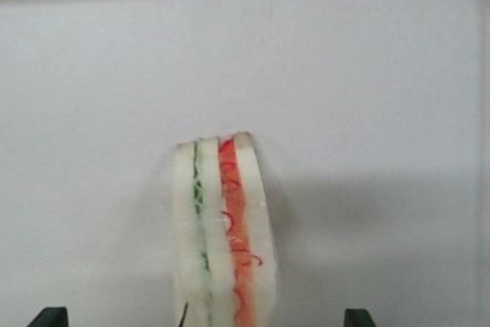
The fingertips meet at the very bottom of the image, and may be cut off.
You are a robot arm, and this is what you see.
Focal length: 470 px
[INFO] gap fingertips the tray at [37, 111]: 184mm
